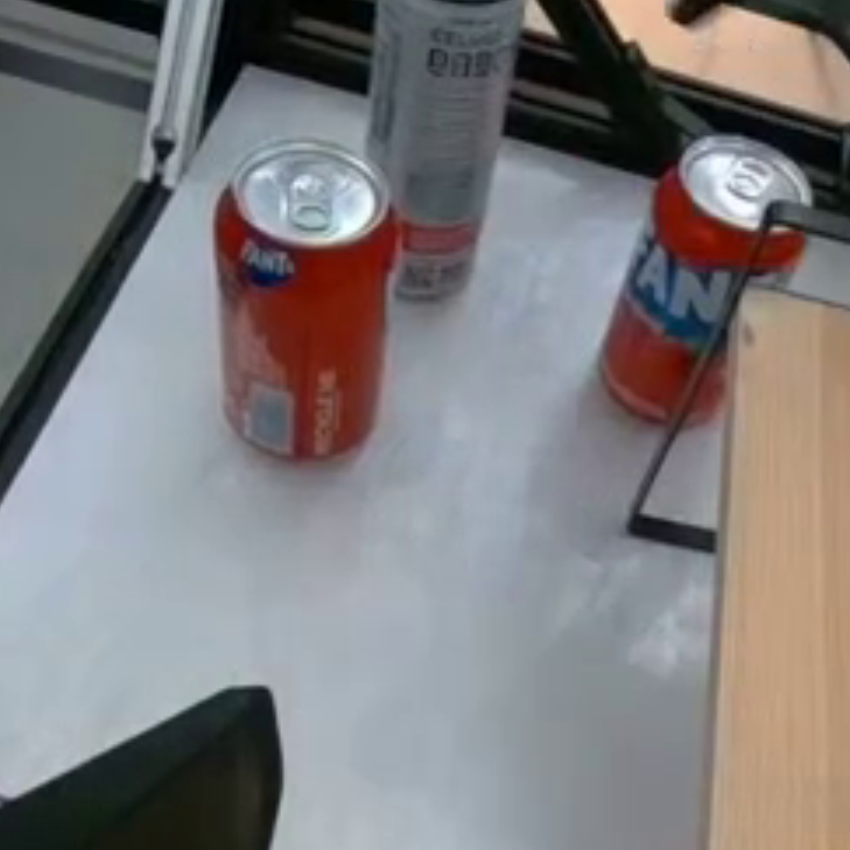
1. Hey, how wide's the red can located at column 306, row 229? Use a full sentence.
The estimated width of the red can located at column 306, row 229 is 5.7 cm.
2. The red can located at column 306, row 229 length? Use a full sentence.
End to end, the red can located at column 306, row 229 spans about 12.3 cm.
